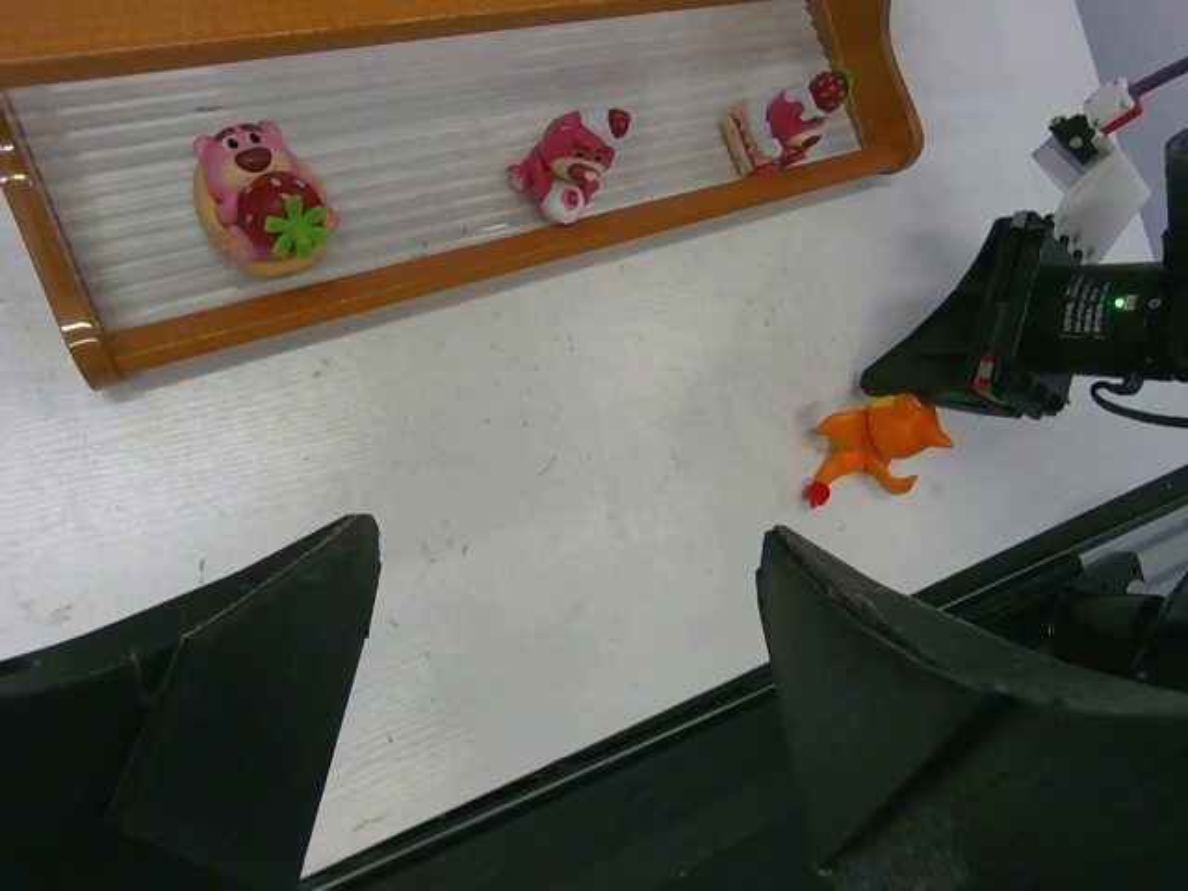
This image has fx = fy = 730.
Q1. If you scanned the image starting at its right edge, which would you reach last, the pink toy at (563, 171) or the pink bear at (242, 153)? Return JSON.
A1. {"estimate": "the pink bear"}

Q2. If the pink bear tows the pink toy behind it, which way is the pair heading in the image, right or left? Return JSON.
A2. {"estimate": "left"}

